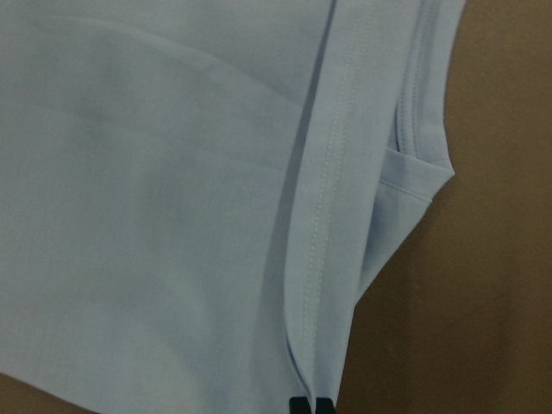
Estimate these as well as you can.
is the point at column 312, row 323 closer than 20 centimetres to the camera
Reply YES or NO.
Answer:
YES
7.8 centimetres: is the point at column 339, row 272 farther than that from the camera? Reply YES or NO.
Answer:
YES
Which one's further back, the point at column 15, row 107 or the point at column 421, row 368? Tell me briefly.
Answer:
It's the point at column 15, row 107.
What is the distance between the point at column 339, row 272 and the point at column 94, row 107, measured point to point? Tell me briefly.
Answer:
approx 16.2 centimetres
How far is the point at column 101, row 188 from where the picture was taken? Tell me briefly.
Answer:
Approximately 21.6 centimetres.
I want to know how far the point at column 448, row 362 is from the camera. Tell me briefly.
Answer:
Maybe 19.4 centimetres.
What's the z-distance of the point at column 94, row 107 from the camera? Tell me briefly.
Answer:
Roughly 22.3 centimetres from the viewpoint.
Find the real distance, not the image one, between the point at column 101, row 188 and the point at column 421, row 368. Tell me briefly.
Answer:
Best guess: 18.9 centimetres.
